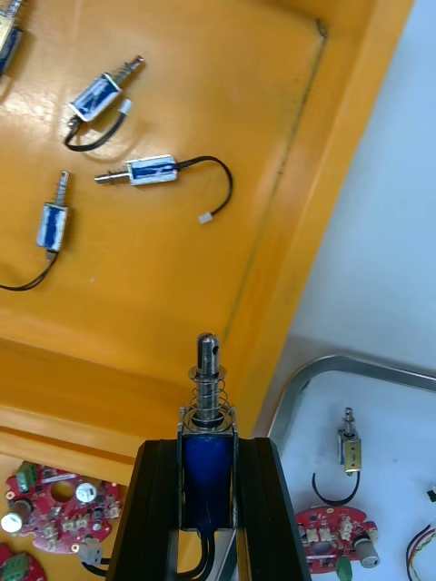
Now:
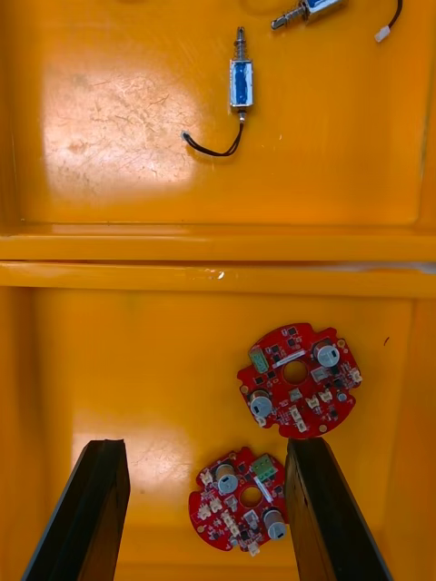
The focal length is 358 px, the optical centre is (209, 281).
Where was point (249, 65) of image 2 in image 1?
[63, 213]
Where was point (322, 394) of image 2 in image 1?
[79, 519]
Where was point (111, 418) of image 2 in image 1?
out of view
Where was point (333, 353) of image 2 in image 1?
[91, 491]
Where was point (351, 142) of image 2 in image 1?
[159, 303]
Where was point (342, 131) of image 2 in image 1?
[153, 291]
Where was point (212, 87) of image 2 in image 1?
[30, 215]
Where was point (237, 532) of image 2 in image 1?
out of view
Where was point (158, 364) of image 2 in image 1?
out of view
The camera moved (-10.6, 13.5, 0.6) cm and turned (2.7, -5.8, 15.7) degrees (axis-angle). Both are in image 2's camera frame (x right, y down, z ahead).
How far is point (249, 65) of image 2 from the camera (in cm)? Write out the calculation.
Same point in image 1: (63, 213)
Lens distortion: small
Without the rotation = (63, 213) rotated by (-2.7, 5.8, -15.7) degrees = (94, 268)
Disparity in y = 268 - 65 = 203 px
Pixels from centre = 268 - 281 = -13 px
Depth = (focal length * move down - pixels from centre * move ahead) / disparity = (358 * 13.5 - (-13) * 0.6) / 203 = (4833 - (-7.8)) / 203 = 4840.8 / 203 = 23.8 cm
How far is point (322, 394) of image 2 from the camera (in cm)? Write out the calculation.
Same point in image 1: (79, 519)
Lens distortion: small
Without the rotation = (79, 519) rotated by (-2.7, 5.8, -15.7) degrees = (186, 560)
Disparity in y = 560 - 394 = 166 px
Pixels from centre = 560 - 281 = 279 px
Depth = (focal length * move down - pixels from centre * move ahead) / disparity = (358 * 13.5 - 279 * 0.6) / 166 = (4833 - 167.4) / 166 = 4665.6 / 166 = 28.1 cm
